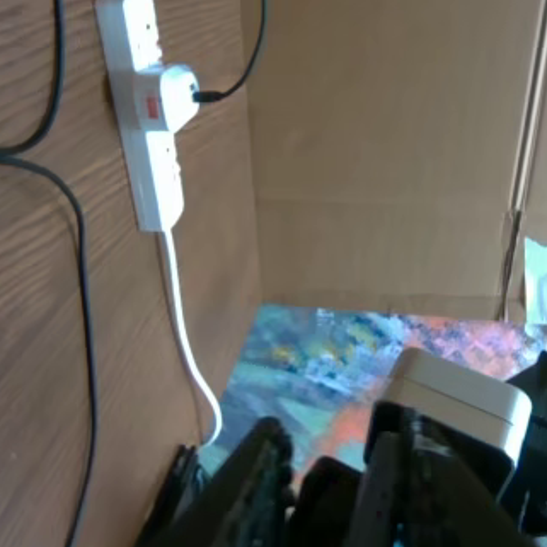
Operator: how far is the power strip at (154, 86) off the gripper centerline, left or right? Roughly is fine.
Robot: Seen from the wrist camera, the power strip at (154, 86) is offset from the fingertips by 16 cm left.
